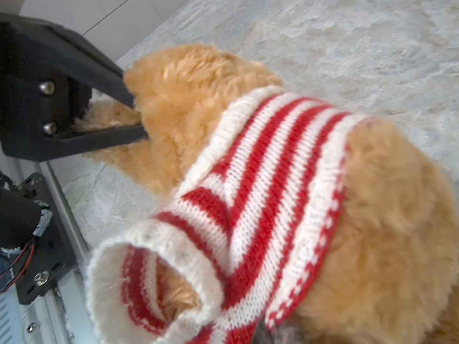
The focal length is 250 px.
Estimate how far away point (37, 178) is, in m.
0.398
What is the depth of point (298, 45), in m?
0.388
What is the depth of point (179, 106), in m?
0.134
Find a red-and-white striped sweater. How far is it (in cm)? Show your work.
Position in the image: (242, 232)
Opposite edges: (180, 185), (307, 290)
Apparent size = √((307 - 180)² + (290 - 185)²) = 165 px
Real size ≈ 6.0 cm
Distance from the camera = focal length · real size / apparent size = 250 · 6.0 / 165 = 9.1 cm
